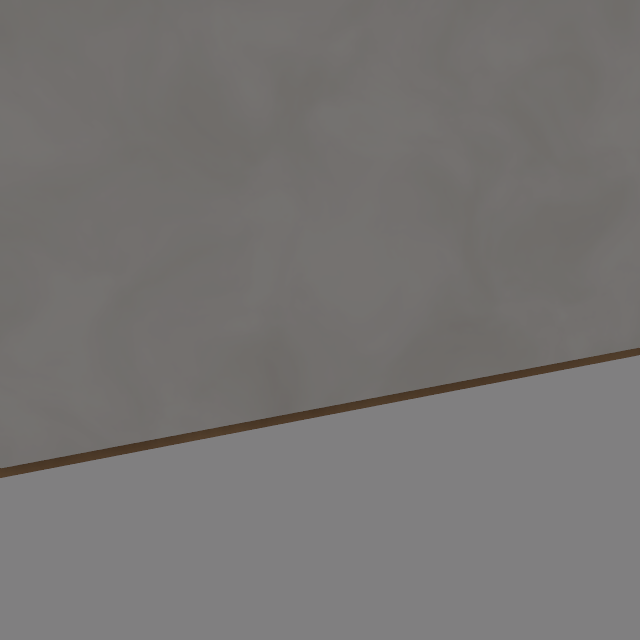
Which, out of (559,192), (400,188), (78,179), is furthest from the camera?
(559,192)

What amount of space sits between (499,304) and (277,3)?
1067mm

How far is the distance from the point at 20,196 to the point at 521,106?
1413 mm

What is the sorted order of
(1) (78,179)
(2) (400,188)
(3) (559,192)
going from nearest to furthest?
(1) (78,179)
(2) (400,188)
(3) (559,192)

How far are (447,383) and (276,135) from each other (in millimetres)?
913

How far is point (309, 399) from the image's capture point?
1273mm

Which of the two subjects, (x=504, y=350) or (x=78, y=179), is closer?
(x=78, y=179)

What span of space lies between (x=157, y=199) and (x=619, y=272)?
1475 millimetres

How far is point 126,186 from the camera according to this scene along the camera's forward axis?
109.0 centimetres

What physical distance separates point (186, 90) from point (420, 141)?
0.656 m

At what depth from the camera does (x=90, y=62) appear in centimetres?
103.1

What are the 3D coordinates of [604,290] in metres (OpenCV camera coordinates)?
(0.955, -0.099, 1.392)

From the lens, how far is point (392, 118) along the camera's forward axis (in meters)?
1.180

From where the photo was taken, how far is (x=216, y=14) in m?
1.062

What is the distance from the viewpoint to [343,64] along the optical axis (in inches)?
44.66

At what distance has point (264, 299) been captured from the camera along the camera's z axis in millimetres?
1200

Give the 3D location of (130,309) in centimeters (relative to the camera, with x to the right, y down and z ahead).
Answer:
(-52.1, -2.9, 114.0)

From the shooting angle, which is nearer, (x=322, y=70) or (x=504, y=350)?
(x=322, y=70)

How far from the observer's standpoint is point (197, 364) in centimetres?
119.6

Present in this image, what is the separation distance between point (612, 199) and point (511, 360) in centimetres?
61.1

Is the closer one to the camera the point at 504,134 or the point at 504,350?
the point at 504,134

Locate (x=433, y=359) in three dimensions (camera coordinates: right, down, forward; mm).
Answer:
(362, 126, 1324)

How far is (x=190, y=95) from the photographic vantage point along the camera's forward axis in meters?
1.081
